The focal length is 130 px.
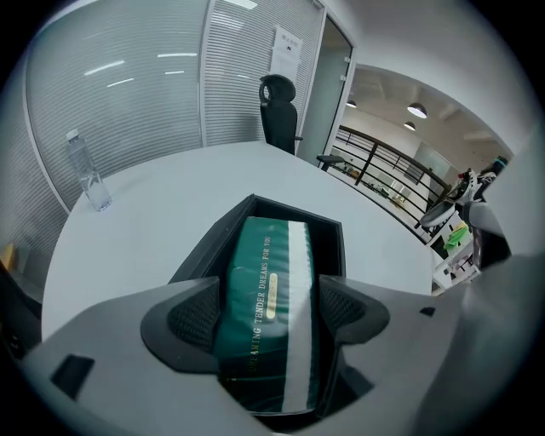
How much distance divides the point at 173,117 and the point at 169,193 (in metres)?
0.676

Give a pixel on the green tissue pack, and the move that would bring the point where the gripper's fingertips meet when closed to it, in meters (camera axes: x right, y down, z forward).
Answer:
(266, 256), offset (-0.012, -0.024, -0.018)

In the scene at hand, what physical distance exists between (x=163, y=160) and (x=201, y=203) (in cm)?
39.3

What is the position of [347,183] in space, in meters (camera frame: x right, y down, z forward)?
(1.422, -0.617, 2.142)

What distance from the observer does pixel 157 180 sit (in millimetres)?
320

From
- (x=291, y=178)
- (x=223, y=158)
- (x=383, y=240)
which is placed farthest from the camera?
(x=223, y=158)

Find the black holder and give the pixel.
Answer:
[203,249]

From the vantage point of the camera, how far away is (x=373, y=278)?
192 mm

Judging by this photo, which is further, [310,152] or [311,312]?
[310,152]

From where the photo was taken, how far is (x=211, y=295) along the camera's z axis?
0.065 meters

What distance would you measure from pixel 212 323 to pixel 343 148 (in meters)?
3.039

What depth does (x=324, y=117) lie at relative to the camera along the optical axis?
1571mm

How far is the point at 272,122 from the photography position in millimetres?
734

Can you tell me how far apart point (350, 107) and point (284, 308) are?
469.9 cm

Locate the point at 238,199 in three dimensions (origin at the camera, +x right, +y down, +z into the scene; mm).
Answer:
(-77, -41, 299)

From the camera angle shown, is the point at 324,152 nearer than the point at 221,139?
No

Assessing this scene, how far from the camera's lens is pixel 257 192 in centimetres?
33.1

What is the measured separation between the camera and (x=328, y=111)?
5.016 feet

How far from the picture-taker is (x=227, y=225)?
0.120 m
